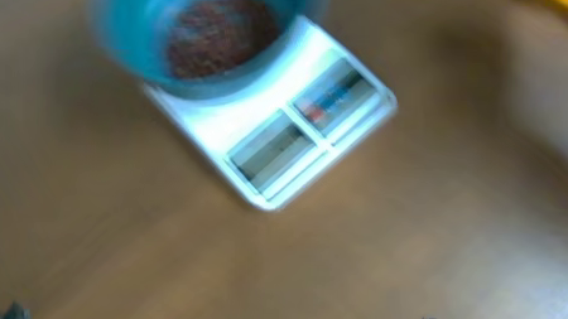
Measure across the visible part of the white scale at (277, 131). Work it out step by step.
True size ≈ 15.4 cm
Edges: (207, 156), (334, 39)
Apparent size = √((334 − 207)² + (156 − 39)²) = 173 px
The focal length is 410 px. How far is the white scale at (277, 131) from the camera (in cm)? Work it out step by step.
Depth = focal length × true size / apparent size = 410 × 15.4 / 173 = 36.5 cm
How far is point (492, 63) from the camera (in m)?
0.358
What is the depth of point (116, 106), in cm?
40.0
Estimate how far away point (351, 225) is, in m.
0.336
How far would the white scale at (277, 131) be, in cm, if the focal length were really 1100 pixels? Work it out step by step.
Depth = focal length × true size / apparent size = 1100 × 15.4 / 173 = 97.9 cm
